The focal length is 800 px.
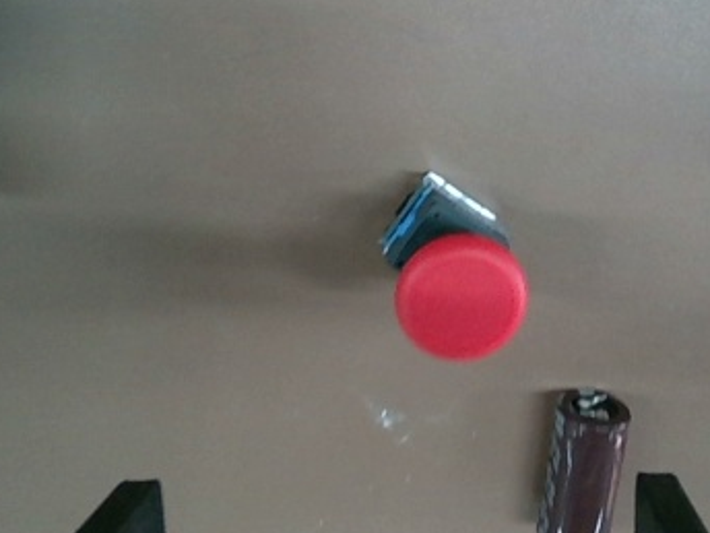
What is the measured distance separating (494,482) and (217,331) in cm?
12.9

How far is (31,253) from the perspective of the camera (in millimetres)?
304

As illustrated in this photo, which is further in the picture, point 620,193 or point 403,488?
point 403,488

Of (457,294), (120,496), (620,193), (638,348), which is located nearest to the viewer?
(120,496)

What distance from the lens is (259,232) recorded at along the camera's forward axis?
0.300 meters

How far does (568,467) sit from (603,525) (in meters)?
0.028

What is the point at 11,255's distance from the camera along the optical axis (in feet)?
1.000

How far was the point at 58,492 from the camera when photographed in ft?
1.108

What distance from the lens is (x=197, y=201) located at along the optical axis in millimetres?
297

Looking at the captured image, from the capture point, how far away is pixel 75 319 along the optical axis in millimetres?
313

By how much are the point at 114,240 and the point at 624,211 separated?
0.620 feet

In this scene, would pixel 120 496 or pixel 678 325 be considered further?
pixel 678 325

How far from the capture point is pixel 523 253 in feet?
0.989

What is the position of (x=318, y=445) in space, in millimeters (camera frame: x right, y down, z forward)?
(-13, 70, 331)

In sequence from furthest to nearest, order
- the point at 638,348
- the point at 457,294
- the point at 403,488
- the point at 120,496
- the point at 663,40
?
the point at 403,488 → the point at 638,348 → the point at 663,40 → the point at 457,294 → the point at 120,496

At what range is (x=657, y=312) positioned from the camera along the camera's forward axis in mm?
309

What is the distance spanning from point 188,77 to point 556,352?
0.173m

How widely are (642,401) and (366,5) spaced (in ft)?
0.632

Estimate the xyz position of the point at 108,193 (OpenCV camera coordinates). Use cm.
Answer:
(-8.7, -2.7, 29.6)

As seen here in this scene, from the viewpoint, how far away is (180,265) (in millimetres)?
305

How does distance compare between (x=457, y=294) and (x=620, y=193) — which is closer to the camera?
(x=457, y=294)

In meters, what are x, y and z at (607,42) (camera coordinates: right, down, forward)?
(0.091, -0.080, 0.274)

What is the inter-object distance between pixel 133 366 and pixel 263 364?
48 millimetres
